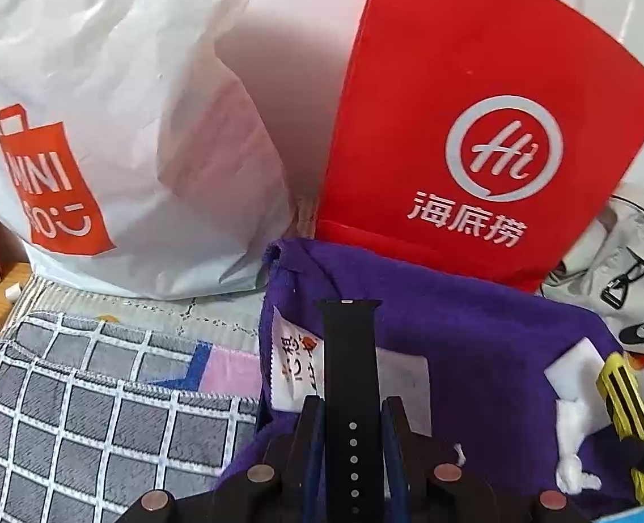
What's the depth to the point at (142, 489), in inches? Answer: 6.4
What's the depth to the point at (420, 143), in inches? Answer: 8.5
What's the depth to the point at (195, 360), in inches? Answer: 9.1
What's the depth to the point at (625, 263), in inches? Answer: 10.3
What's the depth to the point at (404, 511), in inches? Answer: 2.5
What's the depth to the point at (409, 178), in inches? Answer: 9.3
